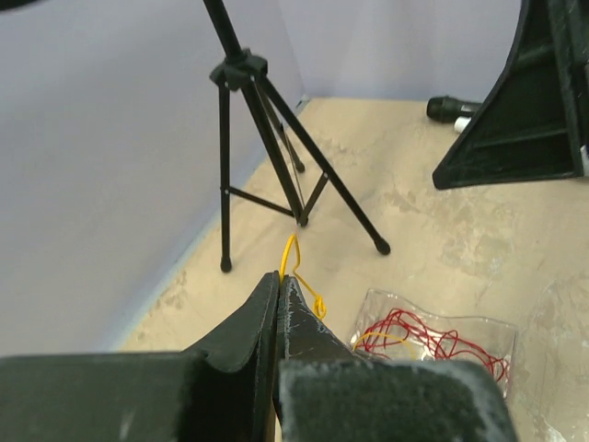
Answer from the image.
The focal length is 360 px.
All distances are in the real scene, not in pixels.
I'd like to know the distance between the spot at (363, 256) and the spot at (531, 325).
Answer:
22.9cm
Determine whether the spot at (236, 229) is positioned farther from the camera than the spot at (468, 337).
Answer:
Yes
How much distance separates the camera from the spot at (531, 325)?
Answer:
41.8cm
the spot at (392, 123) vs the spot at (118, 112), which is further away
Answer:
The spot at (392, 123)
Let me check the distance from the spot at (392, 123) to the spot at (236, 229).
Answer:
38.2cm
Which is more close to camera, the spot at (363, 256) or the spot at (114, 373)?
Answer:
The spot at (114, 373)
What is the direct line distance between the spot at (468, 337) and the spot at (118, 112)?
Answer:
57.5cm
